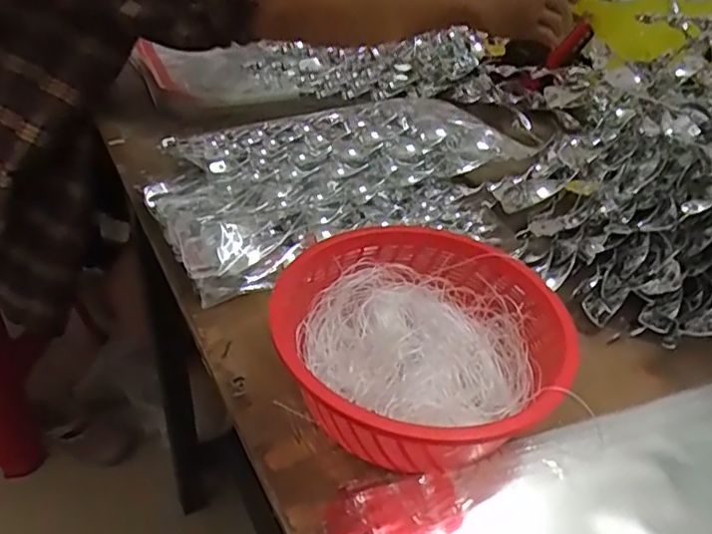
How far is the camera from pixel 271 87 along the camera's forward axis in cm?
80.2

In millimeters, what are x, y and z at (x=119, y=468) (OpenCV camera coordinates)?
(-431, 367, 1115)

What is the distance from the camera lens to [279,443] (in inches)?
15.05

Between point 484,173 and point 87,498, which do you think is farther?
point 87,498

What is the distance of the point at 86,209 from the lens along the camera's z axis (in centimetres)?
74.6

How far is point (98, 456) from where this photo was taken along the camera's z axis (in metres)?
1.11

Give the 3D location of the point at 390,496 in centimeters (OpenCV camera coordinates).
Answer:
(1.9, 12.9, 34.3)

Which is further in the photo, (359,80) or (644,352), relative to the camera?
(359,80)

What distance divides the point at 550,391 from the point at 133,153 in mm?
553

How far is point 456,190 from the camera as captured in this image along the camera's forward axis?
600mm

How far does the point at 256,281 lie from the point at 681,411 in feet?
1.01

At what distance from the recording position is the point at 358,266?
0.44m

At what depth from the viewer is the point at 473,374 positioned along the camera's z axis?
409 mm

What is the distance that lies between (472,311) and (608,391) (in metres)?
0.12

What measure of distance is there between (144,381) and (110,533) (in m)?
0.28

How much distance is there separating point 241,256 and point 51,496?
0.90m

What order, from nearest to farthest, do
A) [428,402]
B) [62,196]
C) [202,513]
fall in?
[428,402]
[62,196]
[202,513]

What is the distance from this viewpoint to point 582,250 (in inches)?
20.53

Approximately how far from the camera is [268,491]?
357 millimetres

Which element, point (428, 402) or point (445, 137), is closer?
point (428, 402)

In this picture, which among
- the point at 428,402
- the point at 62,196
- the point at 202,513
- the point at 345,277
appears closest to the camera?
the point at 428,402

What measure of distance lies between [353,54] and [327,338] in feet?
1.64

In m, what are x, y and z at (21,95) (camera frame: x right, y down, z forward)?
(-0.390, -0.200, 0.714)
